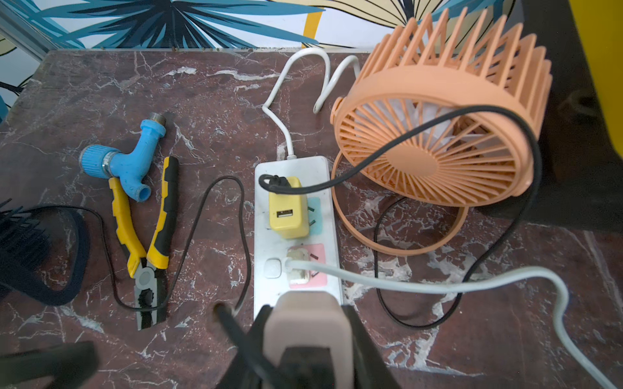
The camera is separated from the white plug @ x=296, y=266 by 18.5 centimeters.
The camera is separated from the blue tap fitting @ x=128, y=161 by 26.4 centimeters.
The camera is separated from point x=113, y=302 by 23.6 centimeters.
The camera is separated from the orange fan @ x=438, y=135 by 13.2 centimeters.
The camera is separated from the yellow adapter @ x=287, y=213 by 16.8 centimeters.
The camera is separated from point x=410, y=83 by 12.0 centimeters.
